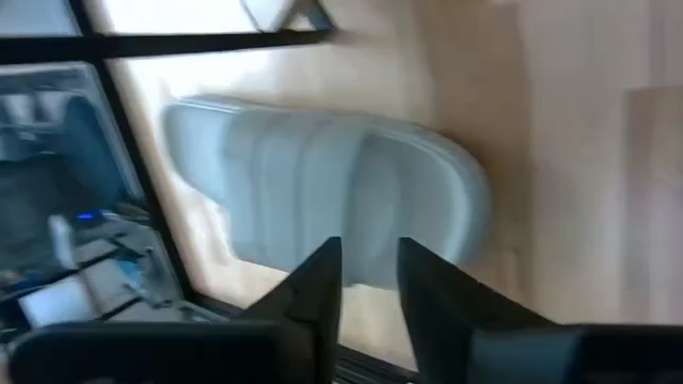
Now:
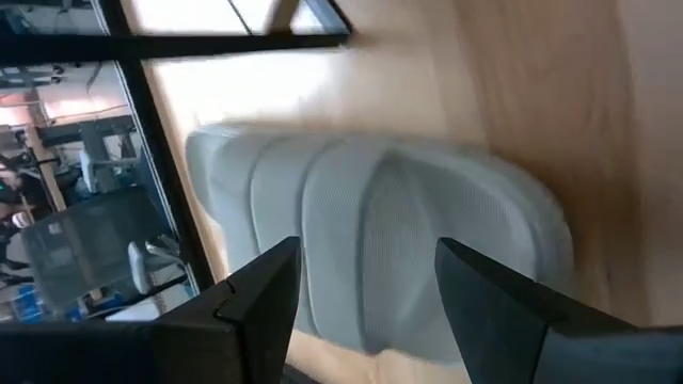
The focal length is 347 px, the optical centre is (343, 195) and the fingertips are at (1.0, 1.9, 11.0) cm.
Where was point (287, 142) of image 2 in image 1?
[288, 119]
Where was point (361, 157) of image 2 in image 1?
[349, 134]
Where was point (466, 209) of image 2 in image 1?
[425, 179]
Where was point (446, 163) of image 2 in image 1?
[411, 141]
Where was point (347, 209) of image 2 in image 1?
[339, 173]
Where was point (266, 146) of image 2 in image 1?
[270, 122]
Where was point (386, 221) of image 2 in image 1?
[366, 182]
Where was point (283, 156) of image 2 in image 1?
[286, 131]
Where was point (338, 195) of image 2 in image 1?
[333, 163]
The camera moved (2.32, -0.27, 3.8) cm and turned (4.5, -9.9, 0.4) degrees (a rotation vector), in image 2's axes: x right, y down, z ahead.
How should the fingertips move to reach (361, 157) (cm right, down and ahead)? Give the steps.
Same point in image 1: (349, 134)
Lens distortion: small
With the camera's turn undone = (349, 134) rotated by (-4.5, 9.9, -0.4) degrees = (409, 161)
Disparity in x = 409 - 361 = 48 px
Pixels from centre = 409 - 343 = 66 px
Depth = (focal length × move right - pixels from centre × move ahead) / disparity = (347 × 2.32 - 66 × 3.8) / 48 = (805.04 - 250.8) / 48 = 554.24 / 48 = 11.5 cm
Right of the camera = (x - centre x) × depth / focal length = (361 - 343) × 11.5 / 347 = 0.6 cm
Down from the camera = (y - centre y) × depth / focal length = (157 - 195) × 11.5 / 347 = -1.3 cm
Offset = (right, down, depth) - fingertips = (0.6, -1.3, 11.5) - (1.0, 1.9, 11.0) = (-0.4, -3.2, 0.5) cm
Would closing now pinch that exact spot? no
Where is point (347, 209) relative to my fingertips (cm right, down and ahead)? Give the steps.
Same point in image 1: (339, 173)
Lens distortion: small
With the camera's turn undone = (339, 173) rotated by (-4.5, 9.9, -0.4) degrees = (399, 200)
Disparity in x = 399 - 347 = 52 px
Pixels from centre = 399 - 343 = 56 px
Depth = (focal length × move right - pixels from centre × move ahead) / disparity = (347 × 2.32 - 56 × 3.8) / 52 = (805.04 - 212.8) / 52 = 592.24 / 52 = 11.4 cm
Right of the camera = (x - centre x) × depth / focal length = (347 - 343) × 11.4 / 347 = 0.1 cm
Down from the camera = (y - centre y) × depth / focal length = (209 - 195) × 11.4 / 347 = 0.5 cm
Offset = (right, down, depth) - fingertips = (0.1, 0.5, 11.4) - (1.0, 1.9, 11.0) = (-0.9, -1.4, 0.4) cm
Would closing now pinch that exact spot? maybe
